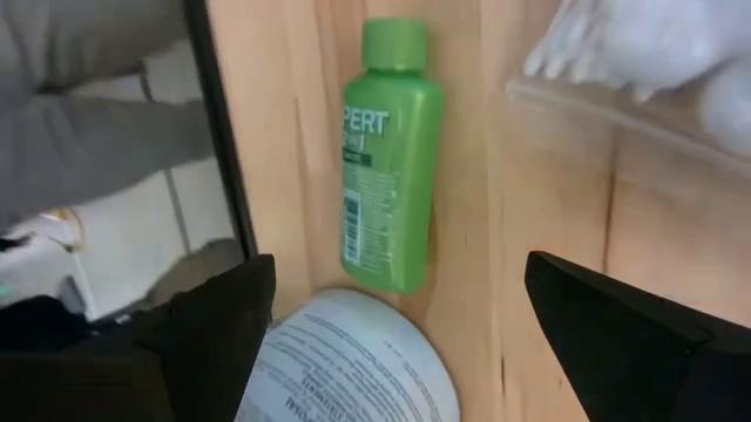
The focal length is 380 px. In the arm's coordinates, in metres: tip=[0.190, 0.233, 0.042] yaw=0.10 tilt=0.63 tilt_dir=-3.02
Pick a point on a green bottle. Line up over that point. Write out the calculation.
Green bottle: pixel (391, 155)
Where the gripper would land: (478, 218)
Offset right in the image ~ -0.021 m
Offset up in the image ~ 0.027 m
Image right, in the arm's axes = (cos(yaw), sin(yaw)) = (cos(0.10), sin(0.10)) = (0.995, 0.100)
Image up, in the arm's axes = (-sin(yaw), cos(yaw)) = (-0.100, 0.995)
Move = offset right * image right + offset up * image up = -0.021 * (0.995, 0.100) + 0.027 * (-0.100, 0.995) = (-0.024, 0.025) m
New position = tip + move = (0.190, 0.233) + (-0.024, 0.025) = (0.166, 0.258) m
Length of the move = sqrt((-0.024)**2 + 0.025**2) = 0.035 m
Lined up before moving (within 0.02 m)? 0.035 >= 0.02, so no
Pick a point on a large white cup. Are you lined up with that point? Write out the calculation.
Large white cup: pixel (340, 363)
Where the gripper would land: (478, 218)
Offset right in the image ~ -0.036 m
Offset up in the image ~ -0.060 m
Image right, in the arm's axes = (cos(yaw), sin(yaw)) = (cos(0.10), sin(0.10)) = (0.995, 0.100)
Image up, in the arm's axes = (-sin(yaw), cos(yaw)) = (-0.100, 0.995)
Move = offset right * image right + offset up * image up = -0.036 * (0.995, 0.100) + (-0.060) * (-0.100, 0.995) = (-0.030, -0.063) m
New position = tip + move = (0.190, 0.233) + (-0.030, -0.063) = (0.160, 0.170) m
Length of the move = sqrt((-0.030)**2 + (-0.063)**2) = 0.070 m
Lined up (within 0.02 m)? 0.070 >= 0.02, so no
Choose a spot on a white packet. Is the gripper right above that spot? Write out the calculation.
White packet: pixel (635, 70)
Where the gripper would land: (478, 218)
Offset right in the image ~ 0.041 m
Offset up in the image ~ 0.055 m
Image right, in the arm's axes = (cos(yaw), sin(yaw)) = (cos(0.10), sin(0.10)) = (0.995, 0.100)
Image up, in the arm's axes = (-sin(yaw), cos(yaw)) = (-0.100, 0.995)
Move = offset right * image right + offset up * image up = 0.041 * (0.995, 0.100) + 0.055 * (-0.100, 0.995) = (0.035, 0.059) m
New position = tip + move = (0.190, 0.233) + (0.035, 0.059) = (0.225, 0.292) m
Length of the move = sqrt(0.035**2 + 0.059**2) = 0.069 m
Lined up (within 0.02 m)? 0.069 >= 0.02, so no
